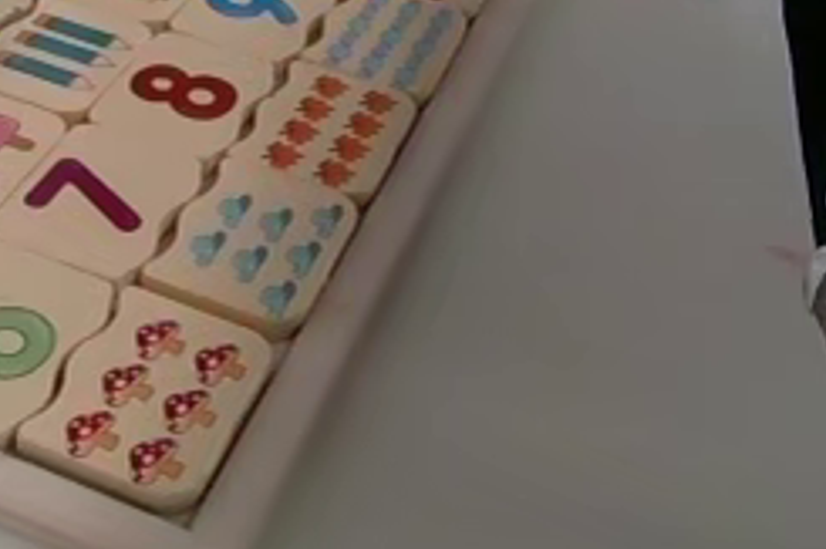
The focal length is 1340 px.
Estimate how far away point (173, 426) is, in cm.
19.6
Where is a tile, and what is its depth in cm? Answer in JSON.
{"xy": [160, 392], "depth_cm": 20.1}
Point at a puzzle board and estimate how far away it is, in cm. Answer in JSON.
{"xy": [153, 156], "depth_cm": 24.4}
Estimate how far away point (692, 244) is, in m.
0.248
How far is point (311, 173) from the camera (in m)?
0.246
